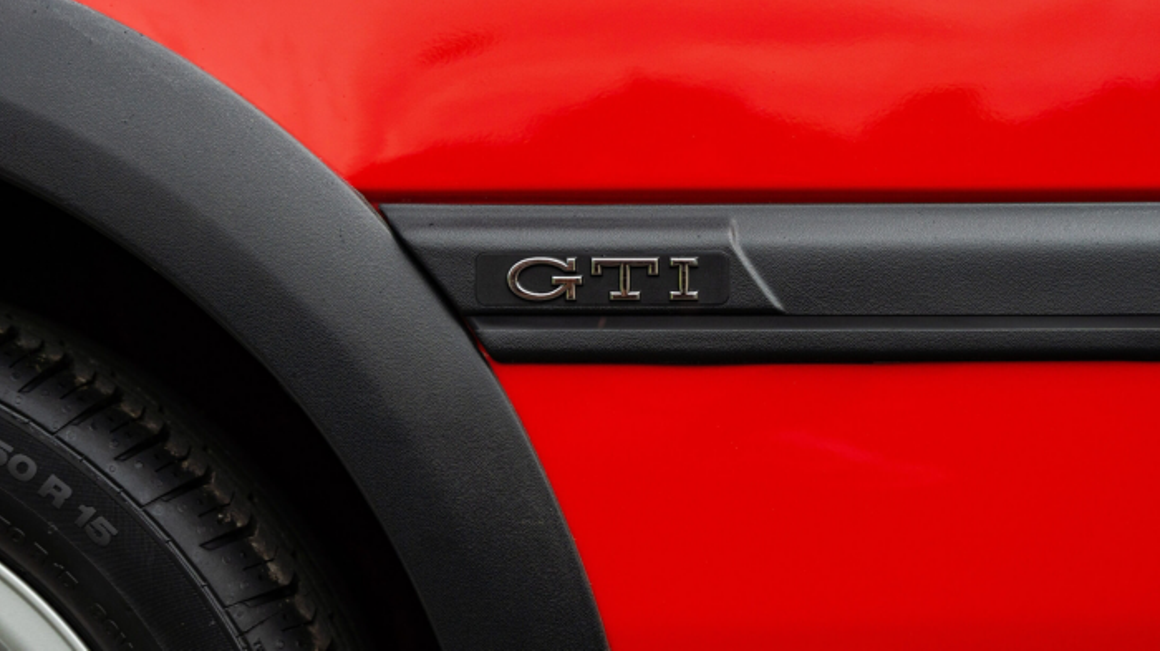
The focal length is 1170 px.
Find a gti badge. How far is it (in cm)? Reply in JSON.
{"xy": [597, 269], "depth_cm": 57.0}
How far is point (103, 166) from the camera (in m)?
0.54
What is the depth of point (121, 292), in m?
0.63
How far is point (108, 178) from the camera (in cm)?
54.5
